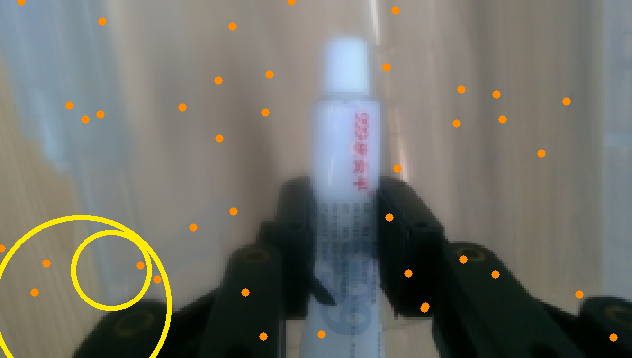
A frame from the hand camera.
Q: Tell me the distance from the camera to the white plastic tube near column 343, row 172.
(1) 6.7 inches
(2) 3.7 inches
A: (2)
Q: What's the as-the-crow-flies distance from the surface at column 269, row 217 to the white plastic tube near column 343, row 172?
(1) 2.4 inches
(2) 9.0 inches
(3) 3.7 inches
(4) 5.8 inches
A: (3)
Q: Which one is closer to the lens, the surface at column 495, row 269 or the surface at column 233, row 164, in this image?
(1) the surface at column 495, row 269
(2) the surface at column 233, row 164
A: (1)
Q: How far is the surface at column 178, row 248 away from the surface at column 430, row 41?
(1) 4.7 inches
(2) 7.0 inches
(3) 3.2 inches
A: (2)
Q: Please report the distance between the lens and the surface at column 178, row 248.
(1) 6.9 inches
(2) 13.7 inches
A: (1)
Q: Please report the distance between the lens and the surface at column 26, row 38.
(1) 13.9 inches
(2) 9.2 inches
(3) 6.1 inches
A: (3)
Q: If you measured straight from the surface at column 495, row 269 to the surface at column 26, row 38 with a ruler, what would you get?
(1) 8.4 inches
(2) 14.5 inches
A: (1)
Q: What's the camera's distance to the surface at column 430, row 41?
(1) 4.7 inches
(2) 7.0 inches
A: (2)
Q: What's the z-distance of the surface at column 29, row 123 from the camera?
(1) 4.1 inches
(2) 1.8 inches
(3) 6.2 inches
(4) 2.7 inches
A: (3)
